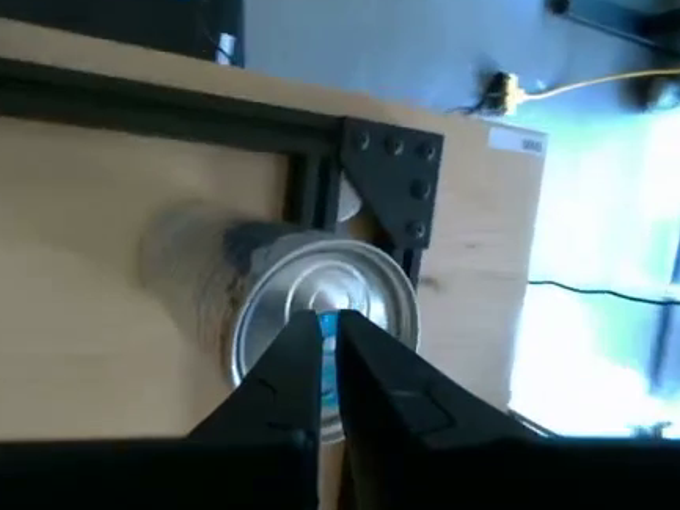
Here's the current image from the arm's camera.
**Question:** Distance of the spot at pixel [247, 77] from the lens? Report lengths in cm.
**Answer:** approx. 24.0 centimetres

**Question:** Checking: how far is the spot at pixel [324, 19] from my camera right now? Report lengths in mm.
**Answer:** approx. 1397 millimetres

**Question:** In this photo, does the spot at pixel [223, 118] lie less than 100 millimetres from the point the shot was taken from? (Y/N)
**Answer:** N

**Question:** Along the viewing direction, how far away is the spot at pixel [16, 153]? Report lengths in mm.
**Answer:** approx. 197 millimetres

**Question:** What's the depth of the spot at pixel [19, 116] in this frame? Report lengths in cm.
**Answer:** approx. 19.1 centimetres

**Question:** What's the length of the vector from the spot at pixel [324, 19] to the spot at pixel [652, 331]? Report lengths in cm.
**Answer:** approx. 199.5 centimetres

